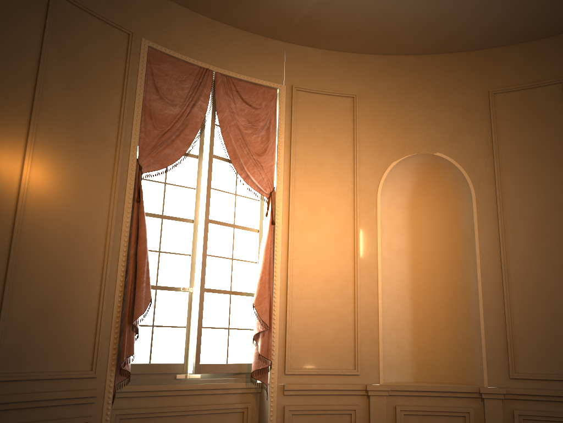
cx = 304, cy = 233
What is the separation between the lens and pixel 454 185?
200 inches

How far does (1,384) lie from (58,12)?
8.71 feet

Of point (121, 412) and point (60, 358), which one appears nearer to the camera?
point (60, 358)

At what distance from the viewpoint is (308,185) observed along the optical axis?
4.76m

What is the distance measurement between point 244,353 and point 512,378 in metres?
2.40

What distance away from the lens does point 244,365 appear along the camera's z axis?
14.4 feet

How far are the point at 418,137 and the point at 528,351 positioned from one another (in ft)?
7.50

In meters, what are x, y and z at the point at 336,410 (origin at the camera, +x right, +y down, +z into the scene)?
(0.29, 1.57, 4.35)

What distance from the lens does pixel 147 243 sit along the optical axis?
3.82m

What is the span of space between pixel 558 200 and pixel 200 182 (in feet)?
10.9

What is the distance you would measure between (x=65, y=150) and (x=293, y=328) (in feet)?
7.76

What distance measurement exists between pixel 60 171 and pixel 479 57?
13.6 feet

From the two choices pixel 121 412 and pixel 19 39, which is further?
pixel 121 412

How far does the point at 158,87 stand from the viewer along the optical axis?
4180 millimetres

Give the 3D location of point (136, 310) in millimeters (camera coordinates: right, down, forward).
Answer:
(-1248, 568, 3635)

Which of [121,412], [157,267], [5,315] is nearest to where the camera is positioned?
[5,315]

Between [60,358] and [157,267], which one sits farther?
[157,267]

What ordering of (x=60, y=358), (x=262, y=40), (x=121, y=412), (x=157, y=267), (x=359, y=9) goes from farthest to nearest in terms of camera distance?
(x=262, y=40) → (x=359, y=9) → (x=157, y=267) → (x=121, y=412) → (x=60, y=358)

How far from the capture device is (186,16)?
4.53 meters

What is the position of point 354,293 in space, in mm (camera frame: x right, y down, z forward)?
(482, 560, 4617)

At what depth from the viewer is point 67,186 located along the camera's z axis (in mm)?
3541

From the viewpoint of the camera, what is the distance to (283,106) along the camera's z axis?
15.9 ft

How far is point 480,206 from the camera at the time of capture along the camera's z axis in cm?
474
